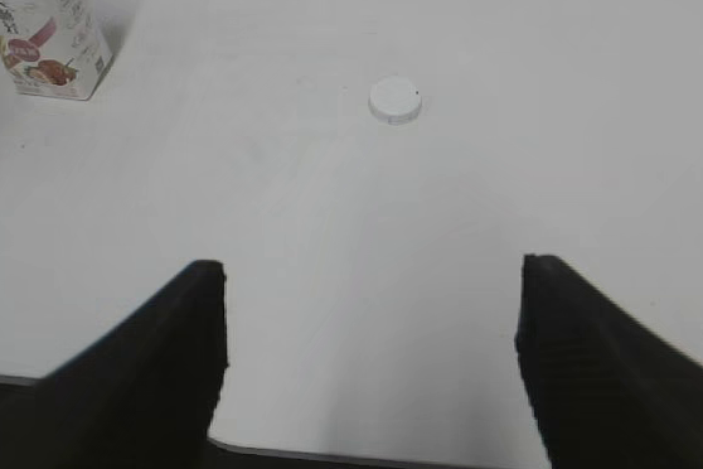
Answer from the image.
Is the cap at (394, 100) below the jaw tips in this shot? no
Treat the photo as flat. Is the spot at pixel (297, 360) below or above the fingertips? below
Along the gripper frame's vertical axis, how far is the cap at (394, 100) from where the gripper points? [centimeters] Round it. down 7 centimeters
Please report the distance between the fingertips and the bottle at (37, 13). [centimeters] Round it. around 38 centimeters
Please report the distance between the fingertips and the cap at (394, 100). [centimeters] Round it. around 35 centimeters
